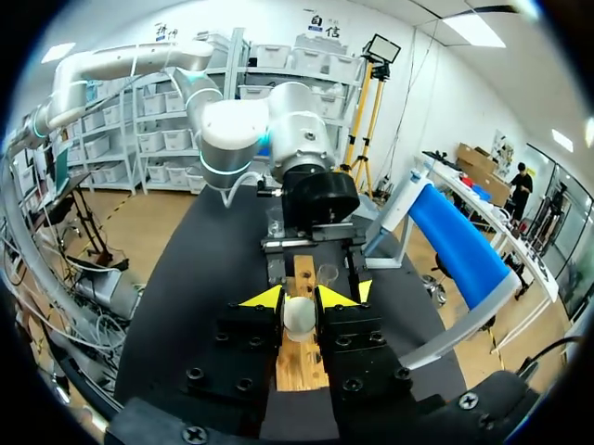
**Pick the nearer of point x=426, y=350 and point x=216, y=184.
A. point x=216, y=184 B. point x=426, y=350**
B

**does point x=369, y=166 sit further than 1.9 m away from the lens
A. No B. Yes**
B

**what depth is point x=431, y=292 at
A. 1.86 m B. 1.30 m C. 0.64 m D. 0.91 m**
B

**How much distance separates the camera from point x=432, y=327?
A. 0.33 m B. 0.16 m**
A

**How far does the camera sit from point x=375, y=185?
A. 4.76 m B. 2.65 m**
B

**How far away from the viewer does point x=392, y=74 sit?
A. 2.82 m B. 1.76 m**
B

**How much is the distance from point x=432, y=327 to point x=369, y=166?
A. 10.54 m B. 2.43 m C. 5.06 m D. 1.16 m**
B

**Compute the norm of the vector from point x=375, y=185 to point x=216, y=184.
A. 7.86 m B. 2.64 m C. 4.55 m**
B

